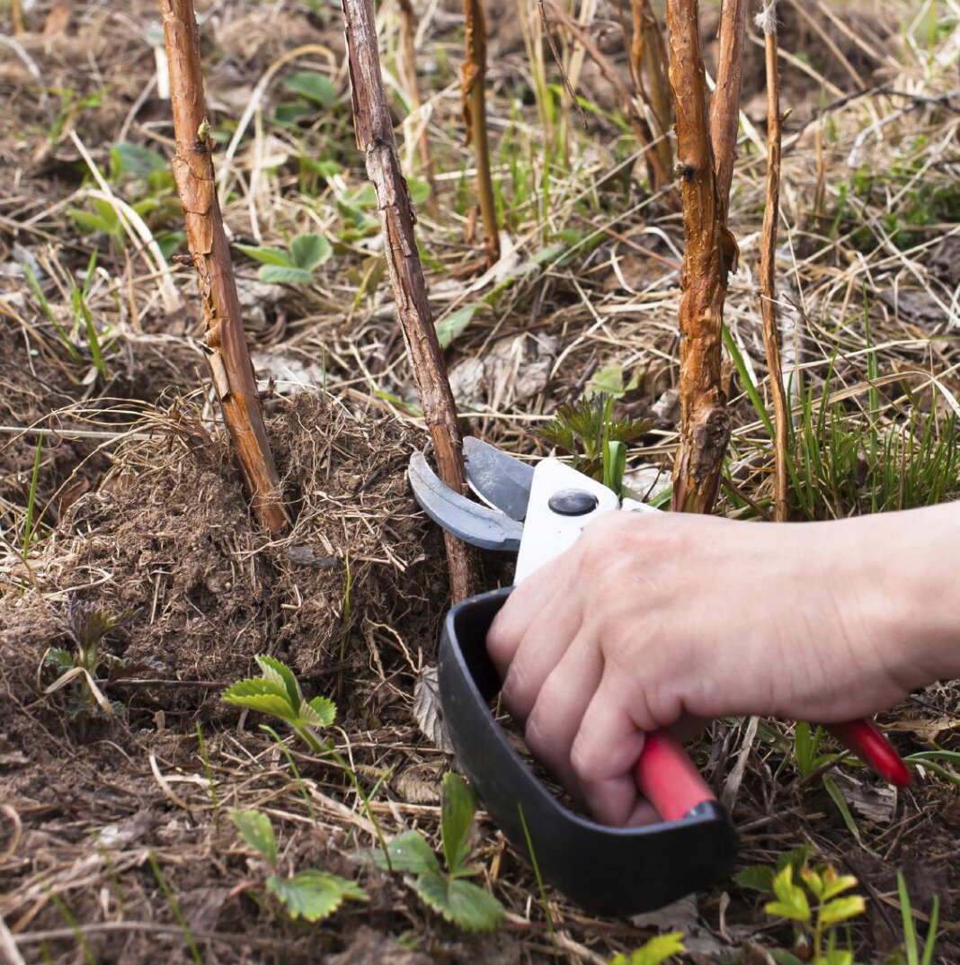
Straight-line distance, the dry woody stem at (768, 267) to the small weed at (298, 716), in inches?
about 10 inches
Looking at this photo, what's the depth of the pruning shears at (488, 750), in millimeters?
about 510 millimeters
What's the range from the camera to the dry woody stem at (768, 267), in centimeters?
about 62 centimeters
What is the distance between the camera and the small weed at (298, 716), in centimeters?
about 57 centimeters
